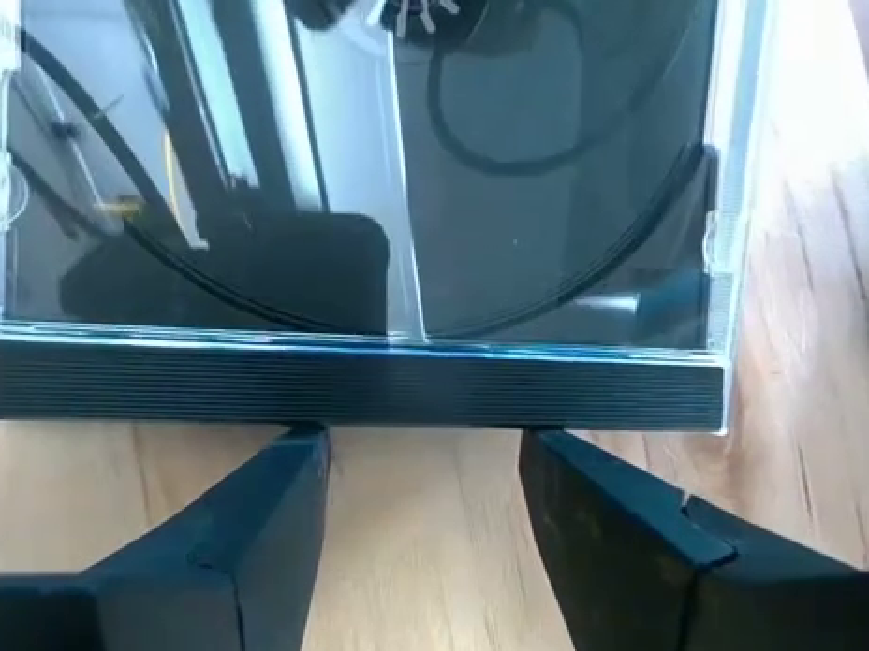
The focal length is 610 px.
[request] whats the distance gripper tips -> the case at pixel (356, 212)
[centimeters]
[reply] Close to 4.3 centimeters.
